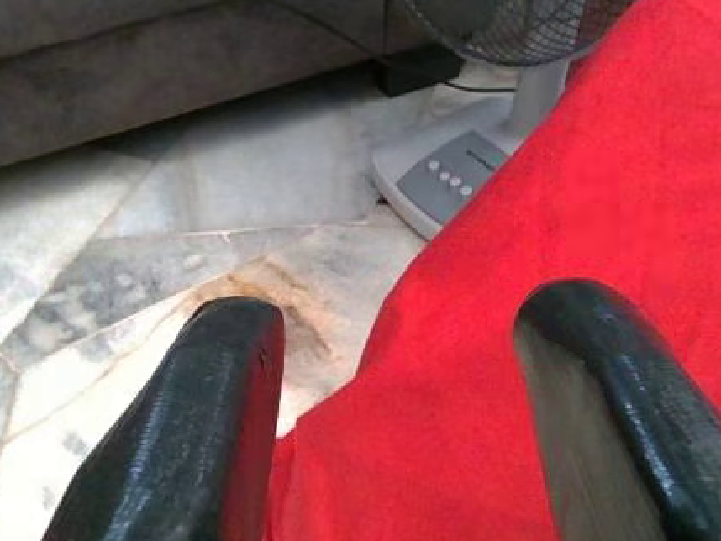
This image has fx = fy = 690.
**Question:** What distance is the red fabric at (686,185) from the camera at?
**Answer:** 28.7 centimeters

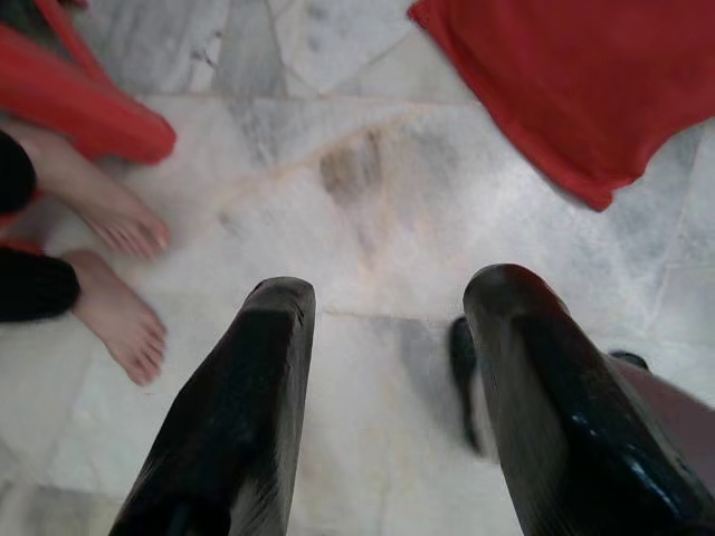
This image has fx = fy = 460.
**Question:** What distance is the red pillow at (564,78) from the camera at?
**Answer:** 51.6 centimeters

